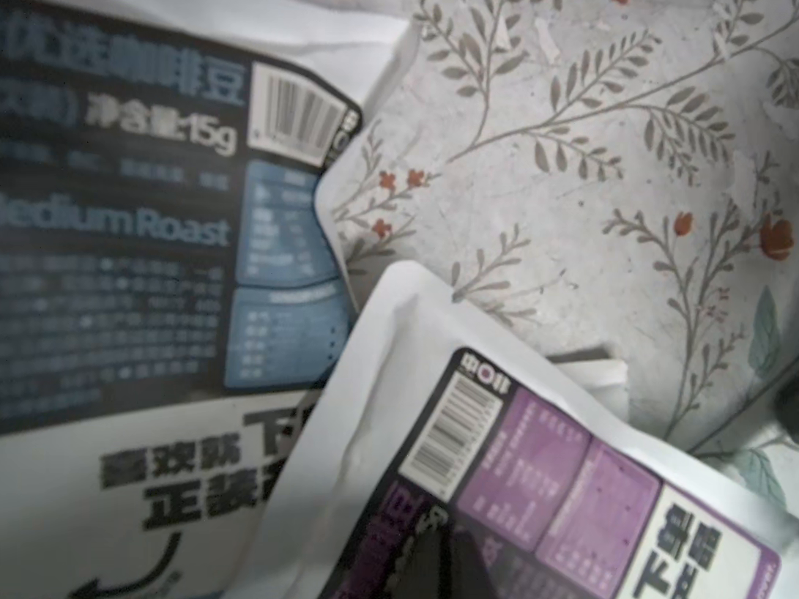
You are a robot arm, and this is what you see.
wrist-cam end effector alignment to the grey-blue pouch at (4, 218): 58 mm left, then 65 mm up
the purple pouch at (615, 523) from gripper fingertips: 38 mm
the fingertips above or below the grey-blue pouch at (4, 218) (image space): below
